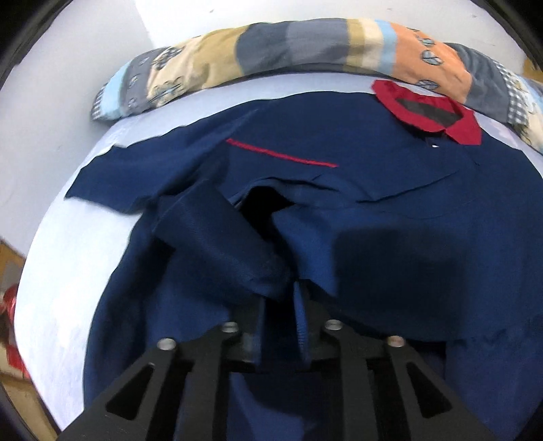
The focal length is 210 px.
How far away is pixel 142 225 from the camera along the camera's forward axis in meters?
0.14

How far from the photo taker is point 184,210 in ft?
0.35

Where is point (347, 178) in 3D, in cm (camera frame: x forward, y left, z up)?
(15.6, -5.7, 4.3)

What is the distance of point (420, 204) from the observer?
136 mm

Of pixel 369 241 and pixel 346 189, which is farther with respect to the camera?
pixel 346 189

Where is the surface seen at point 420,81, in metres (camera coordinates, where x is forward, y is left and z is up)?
(0.240, -0.271, 0.283)

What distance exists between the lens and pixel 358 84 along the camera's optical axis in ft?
0.89

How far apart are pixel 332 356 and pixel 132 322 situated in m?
0.14

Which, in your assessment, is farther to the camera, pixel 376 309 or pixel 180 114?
pixel 180 114

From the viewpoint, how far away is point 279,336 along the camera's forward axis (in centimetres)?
10.6

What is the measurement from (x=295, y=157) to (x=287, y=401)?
7.35 inches

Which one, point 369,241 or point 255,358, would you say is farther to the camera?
point 369,241

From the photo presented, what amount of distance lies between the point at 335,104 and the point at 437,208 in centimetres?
17.6

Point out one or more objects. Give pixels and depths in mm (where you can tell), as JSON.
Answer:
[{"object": "shirt", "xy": [407, 221], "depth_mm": 123}, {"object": "red collar", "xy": [441, 112]}, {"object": "sheet", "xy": [68, 271]}, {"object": "sleeve", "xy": [112, 183], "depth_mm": 233}, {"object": "quilt roll", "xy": [272, 48]}]

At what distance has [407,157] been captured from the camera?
6.38 inches

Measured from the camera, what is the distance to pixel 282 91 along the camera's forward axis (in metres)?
0.29

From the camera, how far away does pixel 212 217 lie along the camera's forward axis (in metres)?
0.11

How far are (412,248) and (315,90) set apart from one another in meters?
0.29
